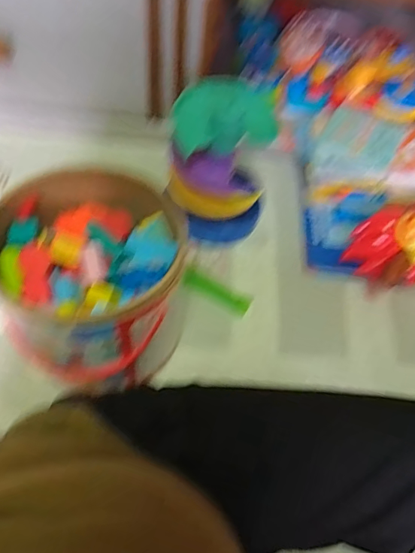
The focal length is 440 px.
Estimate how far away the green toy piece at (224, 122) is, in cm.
62.7
